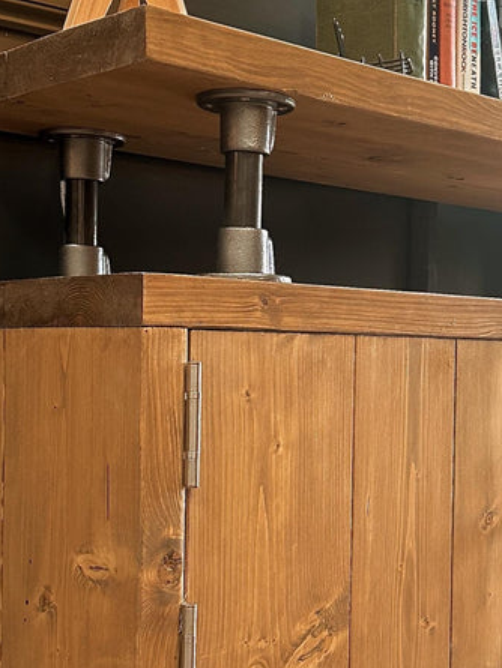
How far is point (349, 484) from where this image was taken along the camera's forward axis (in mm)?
1152

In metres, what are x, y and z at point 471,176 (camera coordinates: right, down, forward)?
(0.30, -0.22, 1.60)

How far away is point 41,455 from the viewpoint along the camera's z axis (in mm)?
1136

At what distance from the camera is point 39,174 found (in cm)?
143

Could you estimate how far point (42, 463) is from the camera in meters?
1.13

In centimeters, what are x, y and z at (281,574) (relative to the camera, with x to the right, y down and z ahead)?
(3, 22, 110)

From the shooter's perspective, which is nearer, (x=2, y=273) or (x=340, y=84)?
(x=340, y=84)

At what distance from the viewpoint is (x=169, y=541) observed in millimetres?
1016

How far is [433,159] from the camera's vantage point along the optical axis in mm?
1483

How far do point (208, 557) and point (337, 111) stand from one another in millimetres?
482

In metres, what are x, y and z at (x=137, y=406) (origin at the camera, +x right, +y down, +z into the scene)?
(-0.09, 0.06, 1.00)

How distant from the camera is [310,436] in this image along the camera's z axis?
3.67ft

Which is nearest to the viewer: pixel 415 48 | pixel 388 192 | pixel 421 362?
pixel 421 362

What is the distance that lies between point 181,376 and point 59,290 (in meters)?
0.17

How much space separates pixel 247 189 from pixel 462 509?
42cm

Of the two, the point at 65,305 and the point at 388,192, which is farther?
the point at 388,192

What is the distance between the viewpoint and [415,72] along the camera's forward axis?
58.0 inches

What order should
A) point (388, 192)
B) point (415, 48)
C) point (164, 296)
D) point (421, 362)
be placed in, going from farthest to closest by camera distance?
point (388, 192) > point (415, 48) > point (421, 362) > point (164, 296)

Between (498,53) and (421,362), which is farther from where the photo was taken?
(498,53)

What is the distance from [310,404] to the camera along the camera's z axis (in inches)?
44.0

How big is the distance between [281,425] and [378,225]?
78 cm

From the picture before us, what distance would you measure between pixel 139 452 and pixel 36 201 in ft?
1.72

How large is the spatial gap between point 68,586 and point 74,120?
1.68 ft
